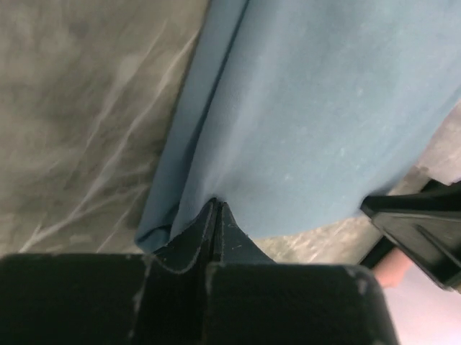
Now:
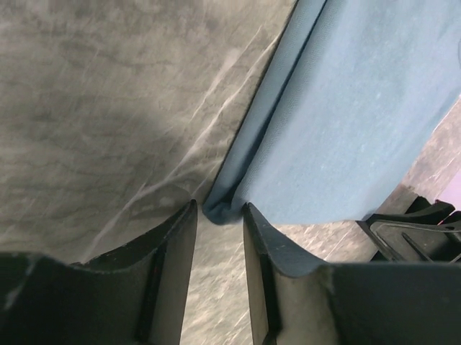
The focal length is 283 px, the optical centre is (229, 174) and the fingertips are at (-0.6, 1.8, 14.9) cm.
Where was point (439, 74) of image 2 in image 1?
[450, 53]
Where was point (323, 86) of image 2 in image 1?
[269, 90]
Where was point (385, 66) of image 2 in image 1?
[364, 55]
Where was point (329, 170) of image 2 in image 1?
[297, 180]
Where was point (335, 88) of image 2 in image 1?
[291, 90]
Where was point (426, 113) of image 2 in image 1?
[433, 101]
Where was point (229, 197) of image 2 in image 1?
[166, 223]
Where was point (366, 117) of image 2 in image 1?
[346, 118]
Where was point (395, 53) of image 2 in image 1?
[376, 37]
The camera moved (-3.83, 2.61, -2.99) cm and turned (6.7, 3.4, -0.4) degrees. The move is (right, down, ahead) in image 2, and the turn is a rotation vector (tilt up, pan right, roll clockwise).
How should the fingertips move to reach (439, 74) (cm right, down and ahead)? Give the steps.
In image 1: (450, 53)
Lens distortion: small
Corrected for the turn = (450, 53) rotated by (-6.7, -3.4, 0.4) degrees = (417, 96)
Parallax in x = 417 − 439 = -22 px
Pixels from centre = 417 − 229 = 188 px
Depth = (focal length × move right − pixels from centre × move ahead) / parallax = (283 × (-3.83) − 188 × (-2.99)) / (-22) = (-1083.89 − (-562.12)) / (-22) = -521.77 / (-22) = 23.7 cm
Right of the camera ≈ 17.9 cm
Down from the camera ≈ -8.5 cm
From the fingertips = (right, down, depth) − fingertips = (17.9, -8.5, 23.7) − (-0.6, 1.8, 14.9) = (18.5, -10.3, 8.8) cm
Would closing now pinch that exact spot? no
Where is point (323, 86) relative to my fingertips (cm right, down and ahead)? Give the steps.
In image 1: (269, 90)
Lens distortion: small
Corrected for the turn = (269, 90) rotated by (-6.7, -3.4, 0.4) degrees = (252, 126)
Parallax in x = 252 − 323 = -71 px
Pixels from centre = 252 − 229 = 23 px
Depth = (focal length × move right − pixels from centre × move ahead) / parallax = (283 × (-3.83) − 23 × (-2.99)) / (-71) = (-1083.89 − (-68.77)) / (-71) = -1015.12 / (-71) = 14.3 cm
Right of the camera = (x − centre x) × depth / focal length = (323 − 229) × 14.3 / 283 = 4.7 cm
Down from the camera = (y − centre y) × depth / focal length = (86 − 174) × 14.3 / 283 = -4.4 cm
From the fingertips = (right, down, depth) − fingertips = (4.7, -4.4, 14.3) − (-0.6, 1.8, 14.9) = (5.3, -6.2, -0.6) cm
Would closing now pinch that exact spot? no
